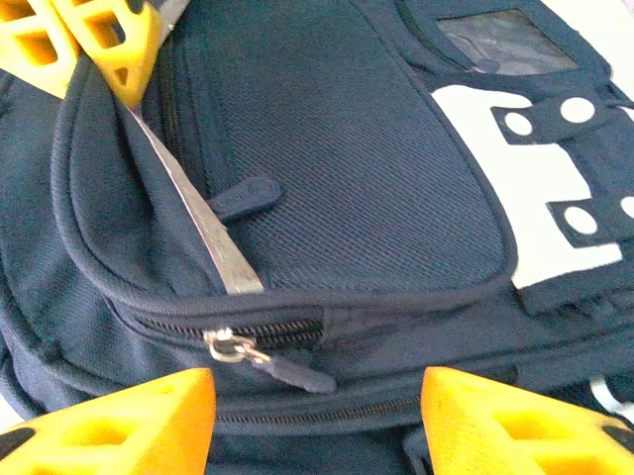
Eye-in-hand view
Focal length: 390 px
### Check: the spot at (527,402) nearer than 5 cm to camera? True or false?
false

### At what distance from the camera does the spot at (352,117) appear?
approx. 16.9 cm

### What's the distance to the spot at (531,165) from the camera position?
approx. 18.5 cm

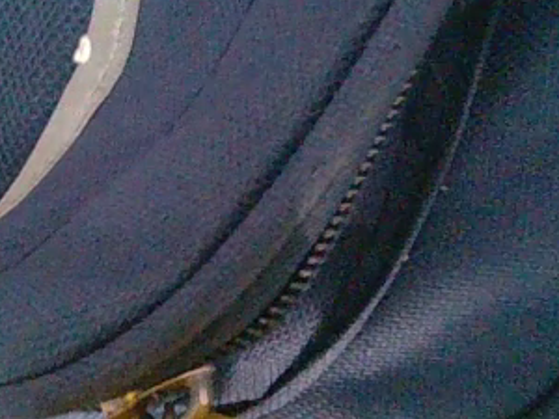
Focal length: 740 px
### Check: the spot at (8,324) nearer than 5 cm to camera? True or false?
false

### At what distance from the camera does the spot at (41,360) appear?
approx. 8.1 cm

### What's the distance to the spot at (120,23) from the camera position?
approx. 11.3 cm

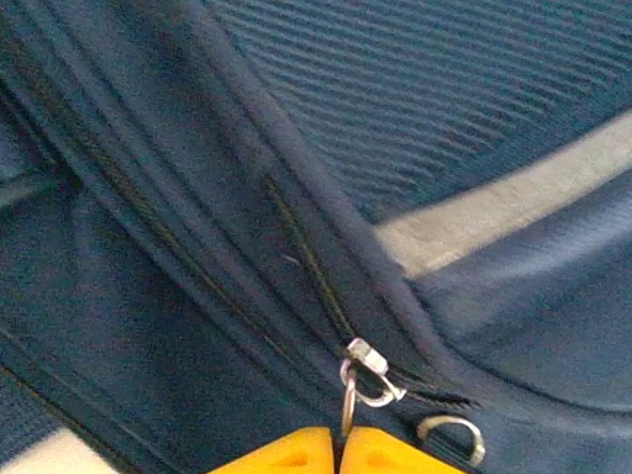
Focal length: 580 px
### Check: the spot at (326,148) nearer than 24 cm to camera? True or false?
true

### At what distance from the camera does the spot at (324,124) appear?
approx. 10.0 cm

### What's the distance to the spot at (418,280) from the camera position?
approx. 9.7 cm

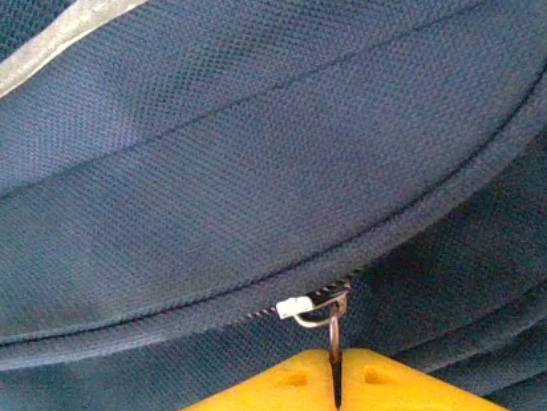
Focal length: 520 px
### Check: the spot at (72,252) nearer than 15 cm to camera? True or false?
true

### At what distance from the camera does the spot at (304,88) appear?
approx. 8.5 cm

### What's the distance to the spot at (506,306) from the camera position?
approx. 9.8 cm

